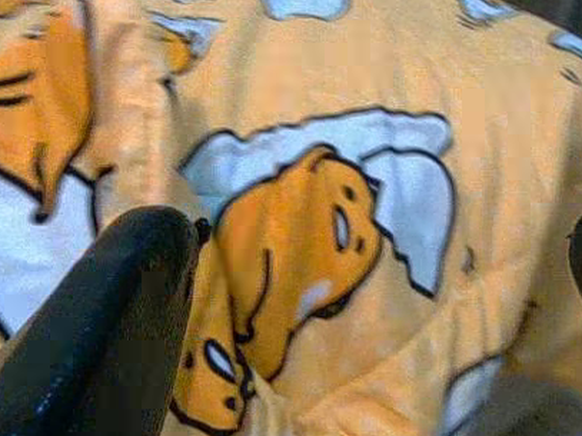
(1) How far is the spot at (97, 252) from me, looking through this camera?
(1) 0.021 m
(2) 0.042 m
(3) 0.010 m
(4) 0.085 m
Solution: 4
(2) How far is the spot at (146, 56) from me, looking through this camera?
(1) 0.191 m
(2) 0.357 m
Solution: 2
(3) How far is the spot at (196, 129) from me, looking through this camera?
(1) 0.878 m
(2) 0.423 m
Solution: 2
(4) How far is the spot at (469, 46) from me, looking through this camera?
(1) 1.111 m
(2) 0.561 m
(3) 0.283 m
Solution: 2
(5) How far is the spot at (240, 380) from me, looking through this camera?
(1) 0.164 m
(2) 0.341 m
Solution: 2
(6) How far is the spot at (451, 189) from me, looking through this camera?
(1) 0.307 m
(2) 0.447 m
(3) 0.651 m
Solution: 2
